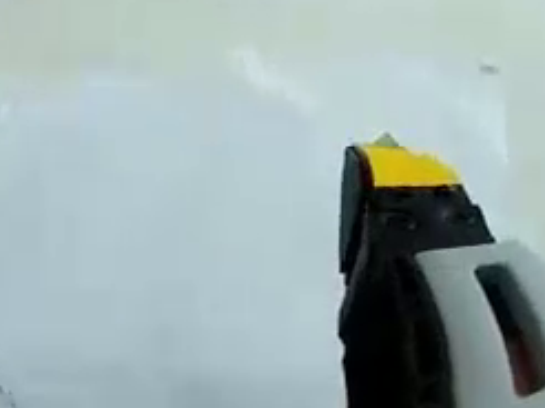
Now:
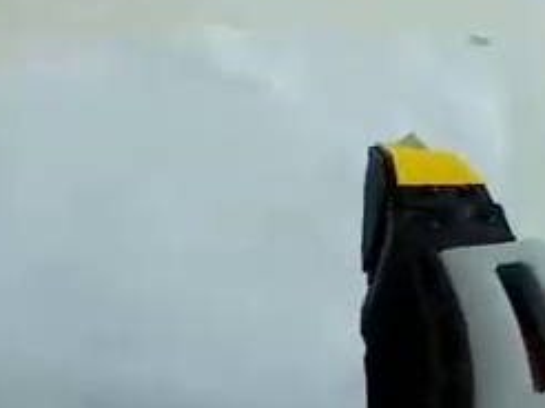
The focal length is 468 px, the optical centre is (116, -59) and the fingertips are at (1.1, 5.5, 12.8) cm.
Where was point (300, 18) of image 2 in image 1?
[322, 49]
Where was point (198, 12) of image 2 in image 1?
[217, 38]
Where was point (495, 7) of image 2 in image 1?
[503, 36]
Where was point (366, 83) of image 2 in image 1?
[383, 110]
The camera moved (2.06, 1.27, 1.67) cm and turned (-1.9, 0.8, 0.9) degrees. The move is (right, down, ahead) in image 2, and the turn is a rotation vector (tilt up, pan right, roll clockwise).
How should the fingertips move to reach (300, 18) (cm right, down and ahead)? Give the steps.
In image 1: (322, 49)
Lens distortion: too large to triangulate
Estimated depth ≈ 30.9 cm
Right of the camera ≈ 13.0 cm
Down from the camera ≈ 5.5 cm
From the fingertips = (right, down, depth) - fingertips = (13.0, 5.5, 30.9) - (1.1, 5.5, 12.8) = (11.9, 0.0, 18.1) cm
Between the fingers? no
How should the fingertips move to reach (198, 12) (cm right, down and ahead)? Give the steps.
In image 1: (217, 38)
Lens distortion: too large to triangulate
Estimated depth ≈ 36.3 cm
Right of the camera ≈ 6.5 cm
Down from the camera ≈ 5.6 cm
From the fingertips = (right, down, depth) - fingertips = (6.5, 5.6, 36.3) - (1.1, 5.5, 12.8) = (5.4, 0.1, 23.5) cm
Between the fingers? no
